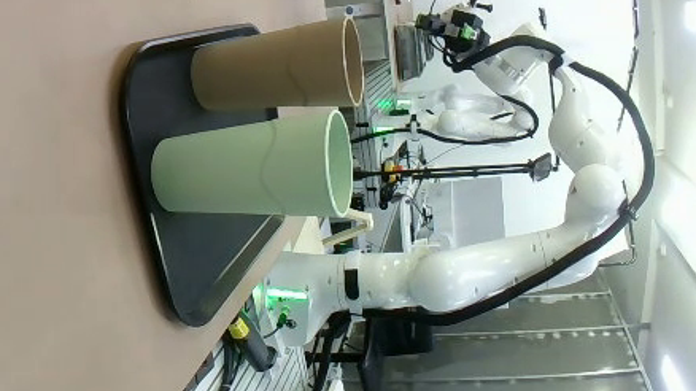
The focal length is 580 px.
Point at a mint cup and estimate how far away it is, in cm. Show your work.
Location: (288, 164)
Edges: (251, 124), (251, 213)
Size in the image = 213 − 124 = 89 px
True size ≈ 7.0 cm
Distance = focal length × true size / size in the image = 580 × 7.0 / 89 = 45.6 cm
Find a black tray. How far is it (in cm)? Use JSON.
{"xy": [204, 251], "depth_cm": 59.7}
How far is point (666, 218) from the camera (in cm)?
345.7
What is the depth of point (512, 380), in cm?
400.8
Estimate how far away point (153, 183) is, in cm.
46.2
